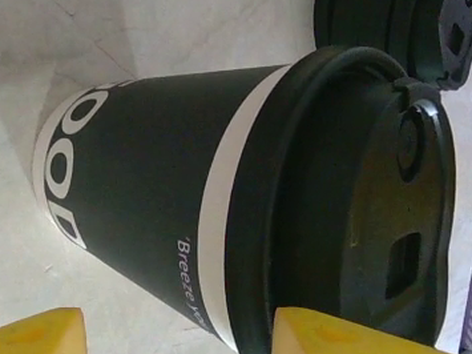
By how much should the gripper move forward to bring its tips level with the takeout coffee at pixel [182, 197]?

~3.3 cm

